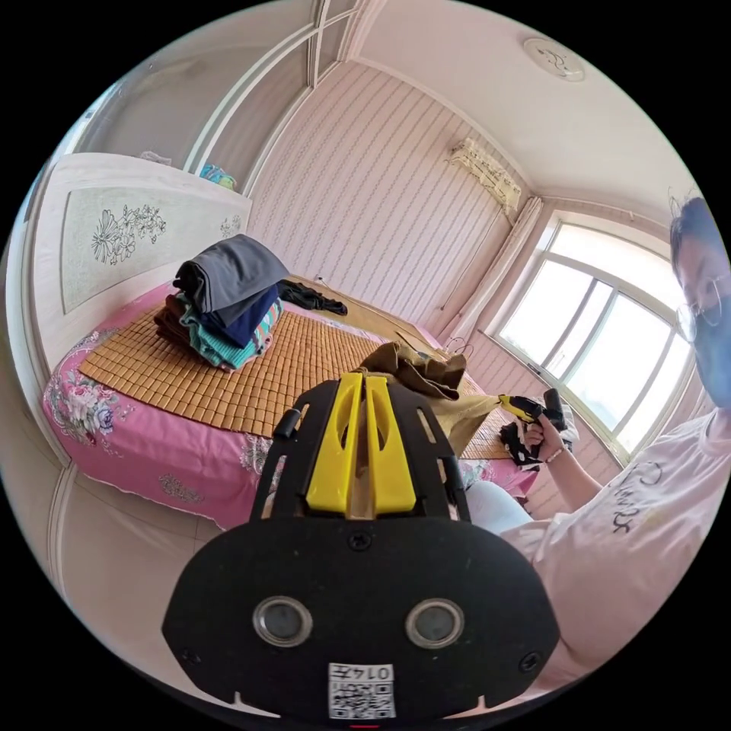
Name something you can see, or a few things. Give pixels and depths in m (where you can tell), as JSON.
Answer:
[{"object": "bright window", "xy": [601, 335]}, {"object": "woven bamboo bed mat", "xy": [229, 380], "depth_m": 0.465}, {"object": "headboard", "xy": [152, 263]}]

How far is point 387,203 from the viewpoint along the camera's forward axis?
66.29 inches

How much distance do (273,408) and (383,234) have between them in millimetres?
2059

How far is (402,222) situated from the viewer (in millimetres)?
1836

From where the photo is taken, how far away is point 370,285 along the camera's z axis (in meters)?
2.181

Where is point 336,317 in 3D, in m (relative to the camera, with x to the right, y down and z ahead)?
(-0.211, -0.354, 1.317)

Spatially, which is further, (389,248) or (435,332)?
(435,332)

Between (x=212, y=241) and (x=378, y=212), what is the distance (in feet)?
4.898

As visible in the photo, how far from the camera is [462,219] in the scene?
1913 mm

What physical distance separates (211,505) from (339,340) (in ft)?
2.736

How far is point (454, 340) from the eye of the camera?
2.584m

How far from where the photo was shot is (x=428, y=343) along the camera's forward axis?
7.015 feet

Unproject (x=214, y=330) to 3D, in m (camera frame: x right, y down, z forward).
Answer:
(-0.344, -0.094, 0.397)

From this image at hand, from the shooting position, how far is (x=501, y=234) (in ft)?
6.832

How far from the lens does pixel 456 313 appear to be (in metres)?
2.659

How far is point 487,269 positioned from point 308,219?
220.4 centimetres

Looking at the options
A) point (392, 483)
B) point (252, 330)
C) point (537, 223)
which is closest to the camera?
point (392, 483)

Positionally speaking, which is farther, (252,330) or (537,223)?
(537,223)
